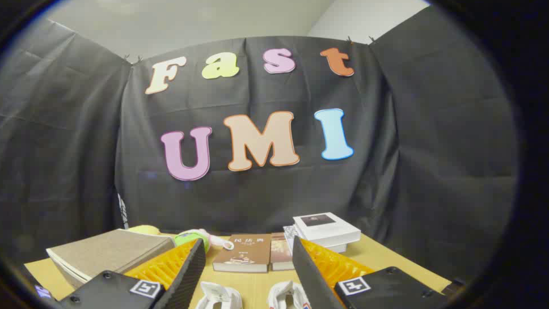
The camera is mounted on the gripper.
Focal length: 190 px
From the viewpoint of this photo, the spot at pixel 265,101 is 978 mm away.
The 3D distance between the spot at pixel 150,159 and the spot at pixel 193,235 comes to 662 mm.
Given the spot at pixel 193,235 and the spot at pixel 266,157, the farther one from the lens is the spot at pixel 266,157.
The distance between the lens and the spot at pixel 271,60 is 1012 mm.
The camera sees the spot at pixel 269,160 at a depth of 943 mm.
